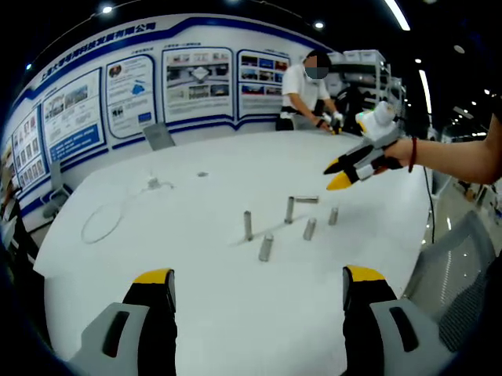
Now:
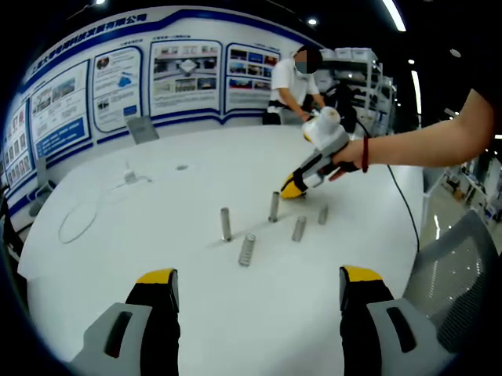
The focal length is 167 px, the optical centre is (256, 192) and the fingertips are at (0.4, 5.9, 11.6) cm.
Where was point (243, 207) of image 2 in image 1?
[262, 209]
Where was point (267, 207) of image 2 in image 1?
[284, 210]
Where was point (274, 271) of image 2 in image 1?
[290, 266]
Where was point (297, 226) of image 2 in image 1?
[308, 227]
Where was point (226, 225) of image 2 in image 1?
[248, 226]
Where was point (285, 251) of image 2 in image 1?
[301, 250]
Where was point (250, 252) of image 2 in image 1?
[268, 251]
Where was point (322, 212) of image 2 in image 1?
[333, 214]
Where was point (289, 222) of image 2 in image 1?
[302, 223]
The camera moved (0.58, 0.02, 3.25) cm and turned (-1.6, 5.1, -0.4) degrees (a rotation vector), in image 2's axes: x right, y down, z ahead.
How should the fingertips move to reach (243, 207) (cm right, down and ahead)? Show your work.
Match in image 1: (262, 209)
Lens distortion: small
Corrected for the turn = (262, 209) rotated by (1.6, -5.1, 0.4) degrees = (247, 204)
Parallax in x = 247 − 243 = 4 px, too small to triangulate
Estimated depth ≈ 32.9 cm
Right of the camera = (x − centre x) × depth / focal length = (243 − 256) × 32.9 / 167 = -2.6 cm
Down from the camera = (y − centre y) × depth / focal length = (207 − 192) × 32.9 / 167 = 3.0 cm
From the fingertips = (right, down, depth) − fingertips = (-2.6, 3.0, 32.9) − (0.4, 5.9, 11.6) = (-3.0, -2.9, 21.3) cm
Between the fingers? no
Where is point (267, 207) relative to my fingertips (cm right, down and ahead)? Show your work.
Match in image 1: (284, 210)
Lens distortion: small
Corrected for the turn = (284, 210) rotated by (1.6, -5.1, 0.4) degrees = (269, 205)
Parallax in x = 269 − 267 = 2 px, too small to triangulate
Estimated depth ≈ 33.0 cm
Right of the camera ≈ 2.3 cm
Down from the camera ≈ 3.1 cm
From the fingertips = (right, down, depth) − fingertips = (2.3, 3.1, 33.0) − (0.4, 5.9, 11.6) = (1.9, -2.8, 21.4) cm
Between the fingers? no
